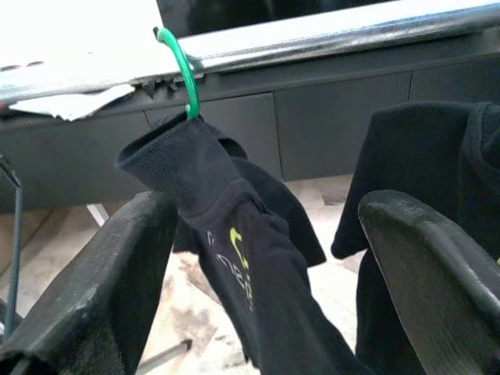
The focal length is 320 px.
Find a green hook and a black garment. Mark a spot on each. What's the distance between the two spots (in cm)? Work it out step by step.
Green hook: at (183, 74), depth: about 18.0 cm
Black garment: at (233, 227), depth: about 19.5 cm
Offset across the image: about 9.3 cm
Depth offset = 19.5 - 18.0 = 1.5 cm
Distance = sqrt(offset across the image^2 + depth offset^2) = sqrt(9.3^2 + 1.5^2) = 9.4 cm
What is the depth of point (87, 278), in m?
0.059
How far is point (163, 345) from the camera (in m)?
0.898
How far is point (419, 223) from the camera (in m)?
0.072
